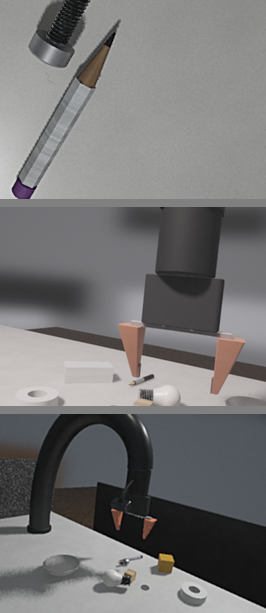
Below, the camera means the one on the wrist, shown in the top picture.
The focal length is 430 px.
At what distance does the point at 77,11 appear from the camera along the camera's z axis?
0.583 ft

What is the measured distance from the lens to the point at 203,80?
21.0 centimetres

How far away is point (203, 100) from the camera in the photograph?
0.702ft

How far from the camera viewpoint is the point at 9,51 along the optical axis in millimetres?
194

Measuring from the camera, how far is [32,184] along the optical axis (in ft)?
0.691

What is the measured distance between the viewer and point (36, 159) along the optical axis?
20.5 cm

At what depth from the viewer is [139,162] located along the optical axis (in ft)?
0.734

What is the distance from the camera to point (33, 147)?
0.702 ft
